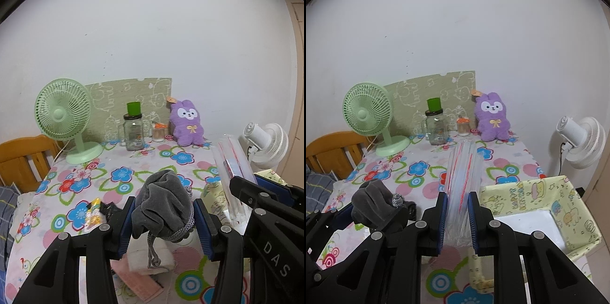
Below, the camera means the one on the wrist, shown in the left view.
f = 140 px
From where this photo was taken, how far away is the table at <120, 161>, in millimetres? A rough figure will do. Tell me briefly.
About 505mm from the camera.

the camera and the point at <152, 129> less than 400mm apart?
no

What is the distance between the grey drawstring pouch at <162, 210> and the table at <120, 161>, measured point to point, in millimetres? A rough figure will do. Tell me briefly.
Around 434mm.

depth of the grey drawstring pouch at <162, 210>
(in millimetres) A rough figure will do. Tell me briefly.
Close to 87mm.

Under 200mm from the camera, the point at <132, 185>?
no

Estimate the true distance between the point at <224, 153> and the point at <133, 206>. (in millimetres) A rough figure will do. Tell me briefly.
Looks like 117mm.

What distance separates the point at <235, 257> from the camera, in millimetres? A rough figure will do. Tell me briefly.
It's about 43mm away.

